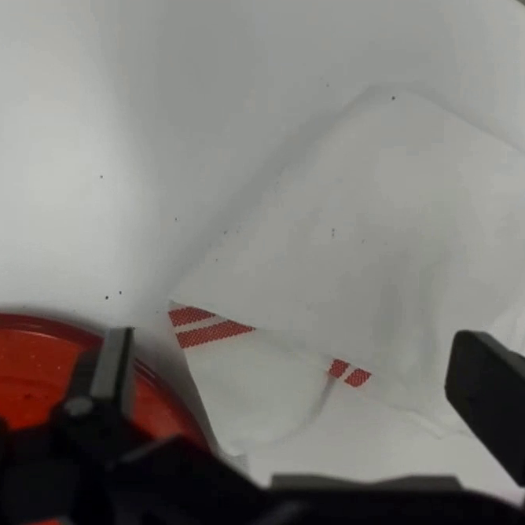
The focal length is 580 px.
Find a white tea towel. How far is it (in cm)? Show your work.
Position in the image: (380, 256)
Edge pixels: (328, 359), (447, 112)
Size in pixels = √((447 − 328)² + (359 − 112)²) = 274 px
Real size ≈ 15.7 cm
Depth = focal length × real size ÷ size in pixels = 580 × 15.7 ÷ 274 = 33.2 cm
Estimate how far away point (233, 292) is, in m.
0.342
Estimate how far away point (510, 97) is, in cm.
31.9
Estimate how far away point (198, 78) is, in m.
0.313
